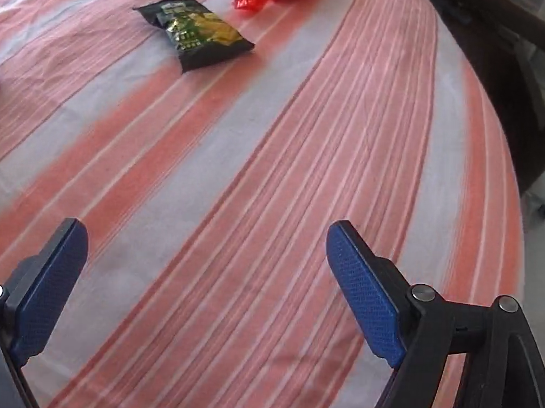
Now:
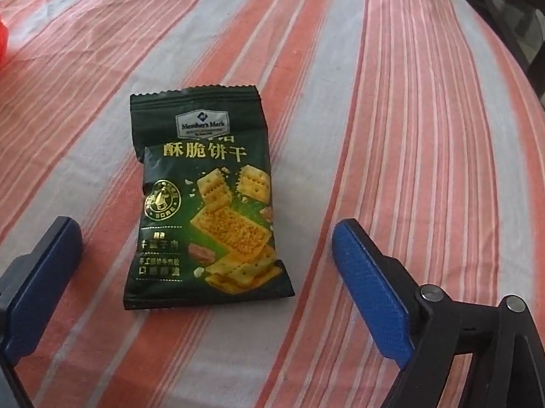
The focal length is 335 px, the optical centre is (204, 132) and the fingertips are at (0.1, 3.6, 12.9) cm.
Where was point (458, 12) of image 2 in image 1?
[439, 61]
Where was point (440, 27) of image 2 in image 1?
[403, 79]
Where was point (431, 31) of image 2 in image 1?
[389, 83]
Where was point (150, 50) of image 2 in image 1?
[88, 83]
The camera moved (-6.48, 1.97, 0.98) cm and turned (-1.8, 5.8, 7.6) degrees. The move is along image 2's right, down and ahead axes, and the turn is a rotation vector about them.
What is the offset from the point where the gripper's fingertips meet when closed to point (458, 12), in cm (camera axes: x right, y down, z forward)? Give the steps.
Match in image 1: (439, 61)
Lens distortion: too large to triangulate
Estimated depth ≈ 20.5 cm
Right of the camera ≈ 21.0 cm
Down from the camera ≈ -10.0 cm
Offset = (right, down, depth) - fingertips = (21.0, -10.0, 20.5) - (0.1, 3.6, 12.9) = (20.9, -13.6, 7.6) cm
Between the fingers? no
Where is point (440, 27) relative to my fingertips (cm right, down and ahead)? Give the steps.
Match in image 1: (403, 79)
Lens distortion: too large to triangulate
Estimated depth ≈ 18.7 cm
Right of the camera ≈ 16.9 cm
Down from the camera ≈ -7.5 cm
Offset = (right, down, depth) - fingertips = (16.9, -7.5, 18.7) - (0.1, 3.6, 12.9) = (16.8, -11.1, 5.8) cm
Between the fingers? no
